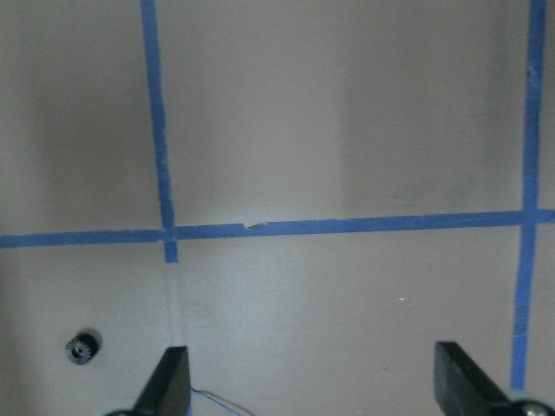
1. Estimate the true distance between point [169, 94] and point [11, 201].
Approximately 5.8 inches.
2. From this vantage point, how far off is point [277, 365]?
Approximately 11.9 inches.
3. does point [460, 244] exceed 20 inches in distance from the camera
Nope.
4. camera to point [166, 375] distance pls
Approximately 4.8 inches.
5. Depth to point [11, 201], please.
Approximately 11.8 inches.
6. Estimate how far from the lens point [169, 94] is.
Approximately 10.8 inches.
